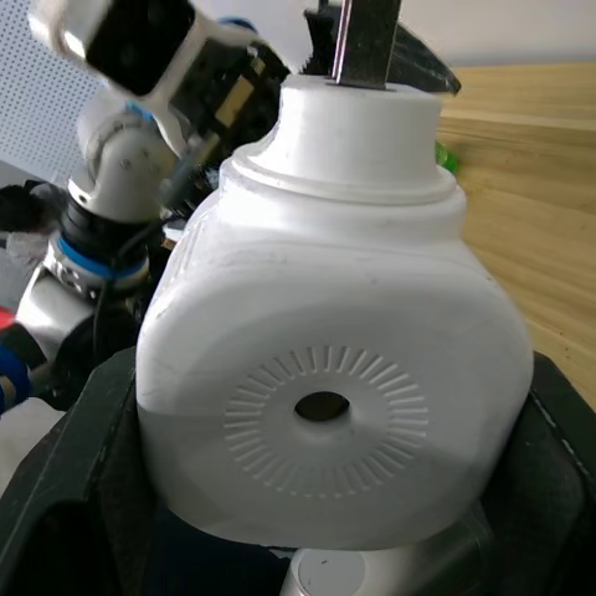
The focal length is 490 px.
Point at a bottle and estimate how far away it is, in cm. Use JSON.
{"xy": [334, 359], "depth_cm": 6.7}
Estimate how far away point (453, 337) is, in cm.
6.4
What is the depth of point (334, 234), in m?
0.06
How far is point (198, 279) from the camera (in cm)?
6.3
